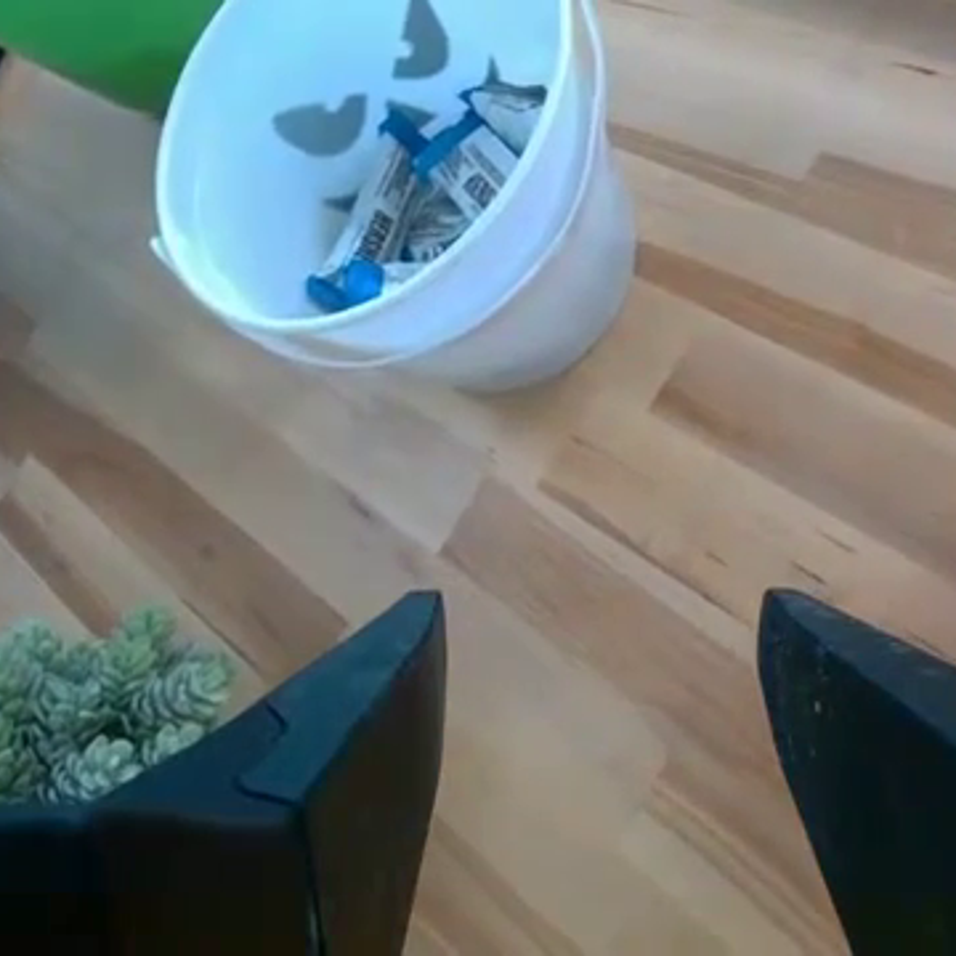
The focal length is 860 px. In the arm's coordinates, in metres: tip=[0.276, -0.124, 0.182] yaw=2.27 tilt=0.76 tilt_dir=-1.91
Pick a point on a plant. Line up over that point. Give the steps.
Plant: pixel (54, 715)
Where the gripper would land: (827, 681)
Error right in the picture ≈ -0.206 m
Error up in the picture ≈ -0.011 m
Picture right, in the arm's axes = (cos(yaw), sin(yaw)) = (cos(2.27), sin(2.27)) = (-0.644, 0.765)
Picture up, in the arm's axes = (-sin(yaw), cos(yaw)) = (-0.765, -0.644)
Move = error right × picture right + error up × picture up = -0.206 × (-0.644, 0.765) + (-0.011) × (-0.765, -0.644) = (0.141, -0.151) m
Target = tip + move = (0.276, -0.124) + (0.141, -0.151) = (0.417, -0.275) m
Distance to move = √(0.141² + (-0.151)²) = 0.207 m
Lined up before moving (within 0.02 m)? 0.207 ≥ 0.02, so no
